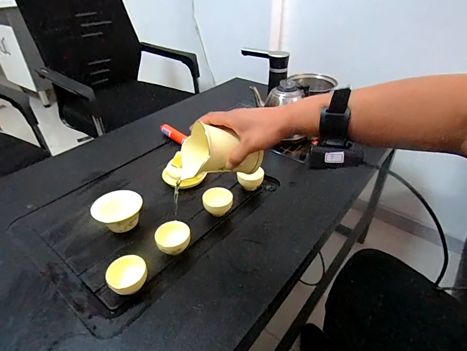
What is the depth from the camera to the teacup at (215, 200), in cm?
61.8
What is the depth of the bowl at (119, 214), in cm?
57.1
